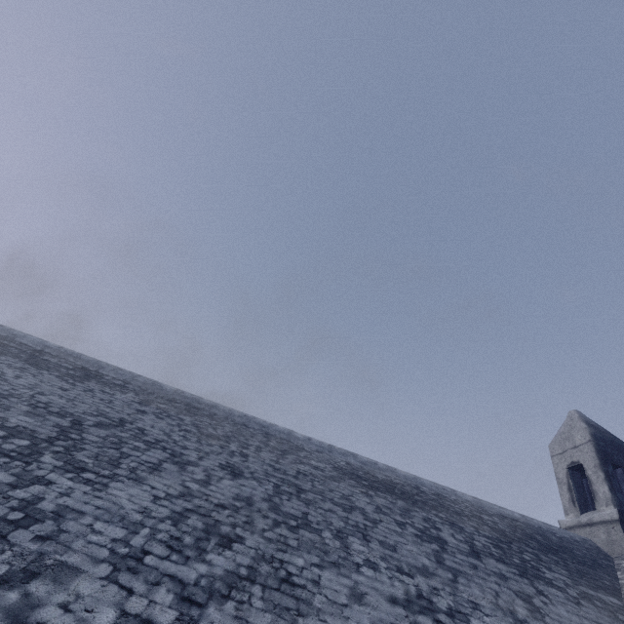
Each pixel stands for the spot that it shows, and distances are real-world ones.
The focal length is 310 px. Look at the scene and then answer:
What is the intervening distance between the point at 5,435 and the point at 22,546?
8.10ft

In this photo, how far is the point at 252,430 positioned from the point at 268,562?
13.6 feet

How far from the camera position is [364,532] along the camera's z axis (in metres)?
5.51

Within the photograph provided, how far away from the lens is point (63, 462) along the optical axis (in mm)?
4801

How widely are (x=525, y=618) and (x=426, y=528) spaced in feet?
5.97

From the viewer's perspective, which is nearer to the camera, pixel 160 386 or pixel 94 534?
pixel 94 534

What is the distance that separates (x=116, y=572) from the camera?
343 cm

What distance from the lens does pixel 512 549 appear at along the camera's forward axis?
6605 millimetres

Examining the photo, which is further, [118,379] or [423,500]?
[118,379]

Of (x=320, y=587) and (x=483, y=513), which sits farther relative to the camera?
(x=483, y=513)

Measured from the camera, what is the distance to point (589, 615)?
5.35m

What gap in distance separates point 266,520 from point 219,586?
139 centimetres

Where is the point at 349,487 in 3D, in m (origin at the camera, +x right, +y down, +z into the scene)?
(0.84, 3.92, 6.98)

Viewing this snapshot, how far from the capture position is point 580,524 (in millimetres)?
8789

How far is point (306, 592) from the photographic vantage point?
156 inches

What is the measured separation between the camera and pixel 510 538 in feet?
23.1

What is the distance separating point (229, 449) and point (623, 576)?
29.7ft

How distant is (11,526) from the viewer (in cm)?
352

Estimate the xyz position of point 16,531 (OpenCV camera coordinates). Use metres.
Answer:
(-3.31, 2.46, 3.49)

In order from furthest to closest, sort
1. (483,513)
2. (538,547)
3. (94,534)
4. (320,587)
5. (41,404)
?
(483,513)
(538,547)
(41,404)
(320,587)
(94,534)

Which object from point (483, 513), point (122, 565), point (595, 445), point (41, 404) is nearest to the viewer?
point (122, 565)

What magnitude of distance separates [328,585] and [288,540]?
814mm

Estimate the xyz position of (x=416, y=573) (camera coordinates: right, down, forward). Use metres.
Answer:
(1.66, 4.14, 4.94)
